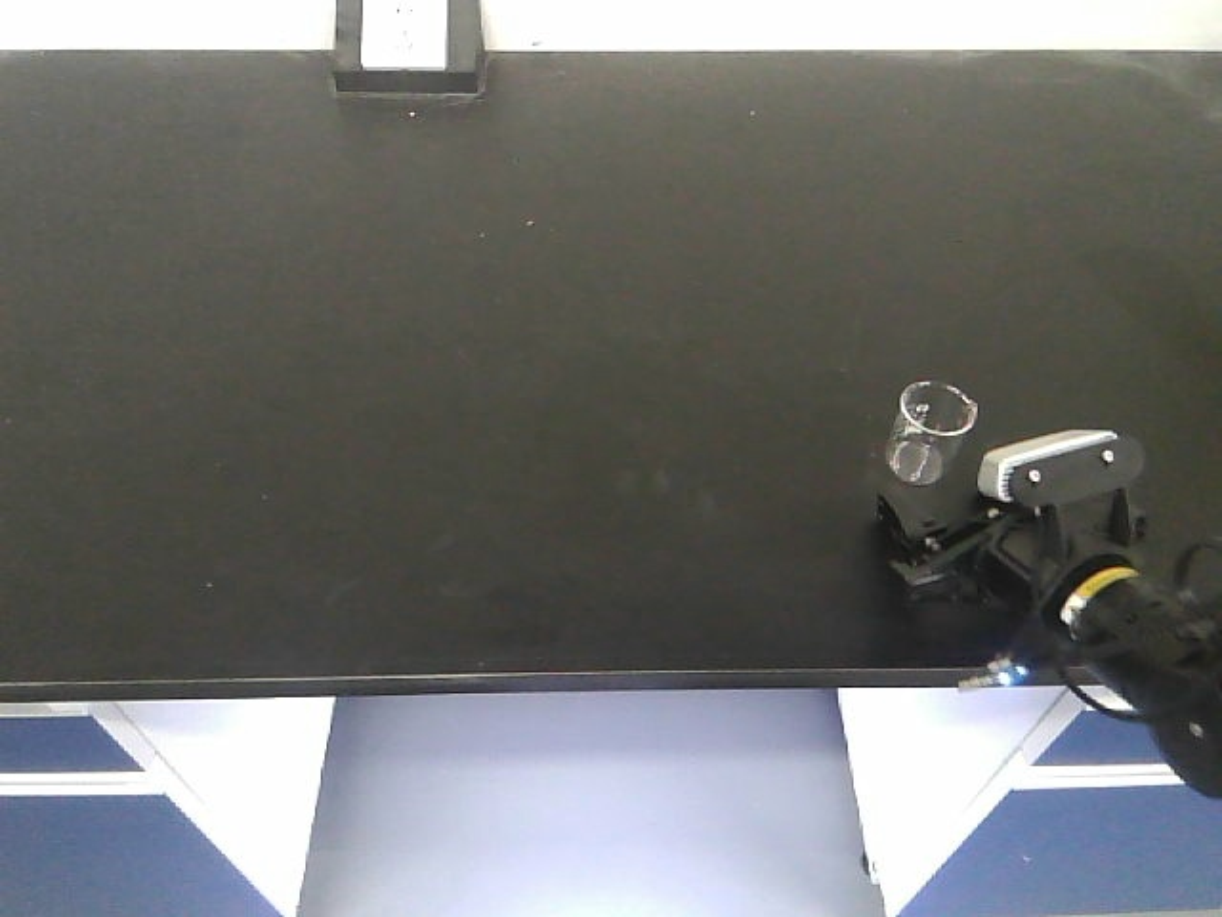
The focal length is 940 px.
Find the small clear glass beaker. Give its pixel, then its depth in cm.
(930, 413), 64.8 cm
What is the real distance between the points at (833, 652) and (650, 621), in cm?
11.3
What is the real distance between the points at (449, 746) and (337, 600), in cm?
80.5
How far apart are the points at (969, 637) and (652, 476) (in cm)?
22.9
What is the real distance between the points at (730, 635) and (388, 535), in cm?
23.1
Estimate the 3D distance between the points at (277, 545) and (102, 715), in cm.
19.3
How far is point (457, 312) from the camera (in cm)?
76.8
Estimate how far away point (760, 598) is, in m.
0.591
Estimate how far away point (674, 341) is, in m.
0.743
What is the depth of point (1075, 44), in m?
1.048
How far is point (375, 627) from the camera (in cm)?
57.9
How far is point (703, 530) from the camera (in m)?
0.630
